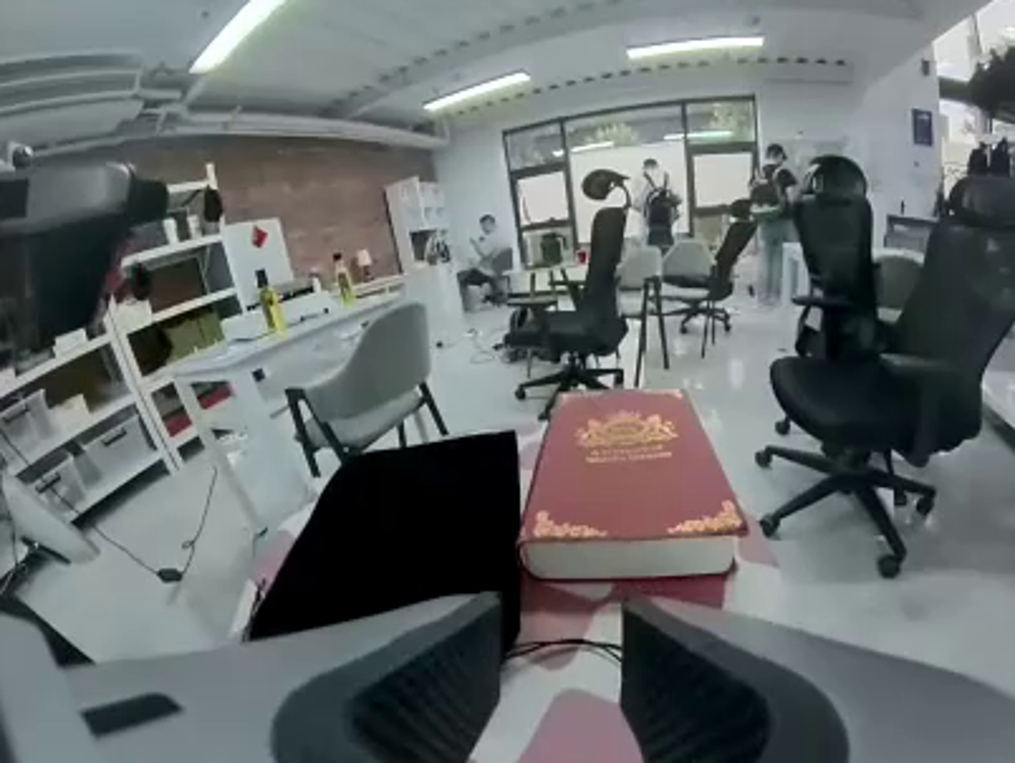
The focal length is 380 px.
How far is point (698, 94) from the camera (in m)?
3.43
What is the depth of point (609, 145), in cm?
398.6
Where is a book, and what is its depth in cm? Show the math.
Position in the image: (629, 493)
Opposite edges: (531, 485), (728, 485)
Size in pixels = 728 - 531 = 197 px
True size ≈ 17.0 cm
Distance = focal length * true size / size in pixels = 380 * 17.0 / 197 = 32.8 cm
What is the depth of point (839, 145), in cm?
318.1
